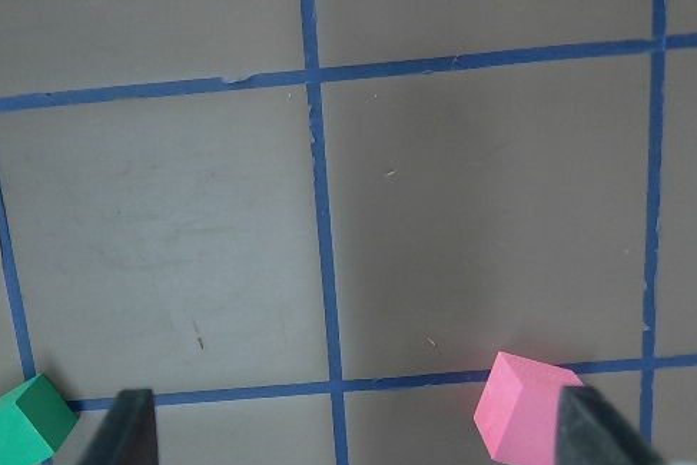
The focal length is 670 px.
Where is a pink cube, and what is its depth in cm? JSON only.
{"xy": [517, 408], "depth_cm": 45.3}
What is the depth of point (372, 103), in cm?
47.3
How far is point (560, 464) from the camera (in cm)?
14.3
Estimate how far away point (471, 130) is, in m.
0.476
